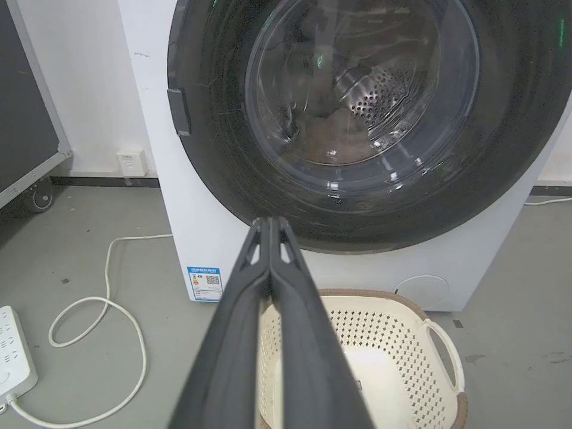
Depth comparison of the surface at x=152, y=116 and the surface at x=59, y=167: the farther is the surface at x=59, y=167.
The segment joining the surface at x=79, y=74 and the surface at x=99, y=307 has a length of seven hundred fifty-eight millimetres.
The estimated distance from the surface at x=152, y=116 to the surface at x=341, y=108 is two hundred eighty-two millimetres.
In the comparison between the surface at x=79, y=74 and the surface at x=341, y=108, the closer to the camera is the surface at x=341, y=108.
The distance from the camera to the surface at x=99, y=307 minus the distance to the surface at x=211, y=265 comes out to ninety-five millimetres.
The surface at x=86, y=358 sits five hundred eighty-four millimetres from the camera.
